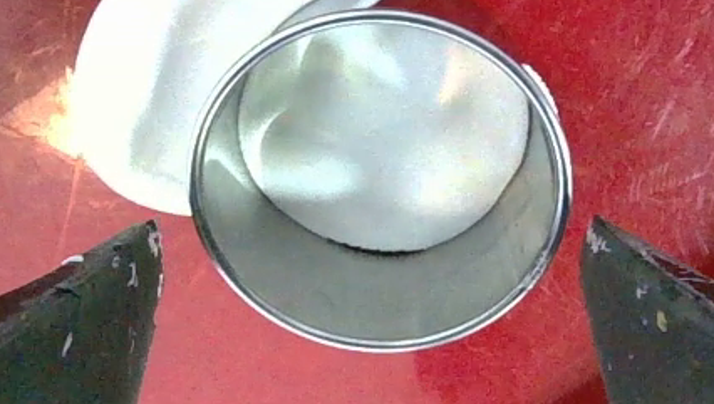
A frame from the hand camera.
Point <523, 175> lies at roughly 0.160 metres from the camera.
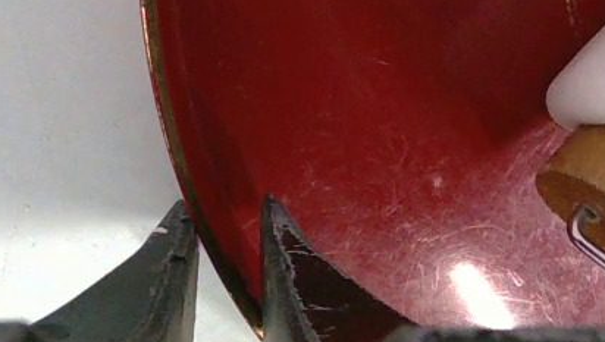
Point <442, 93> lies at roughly 0.166 metres from the camera.
